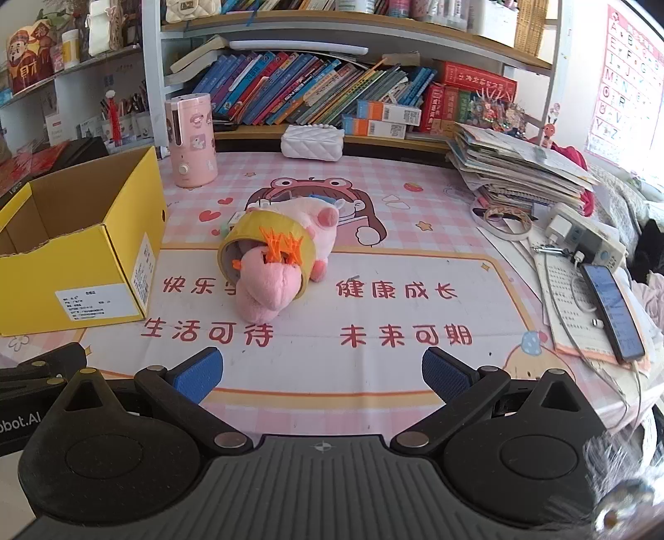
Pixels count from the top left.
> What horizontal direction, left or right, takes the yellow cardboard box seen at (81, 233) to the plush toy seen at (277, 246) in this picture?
Right
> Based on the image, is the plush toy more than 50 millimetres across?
Yes
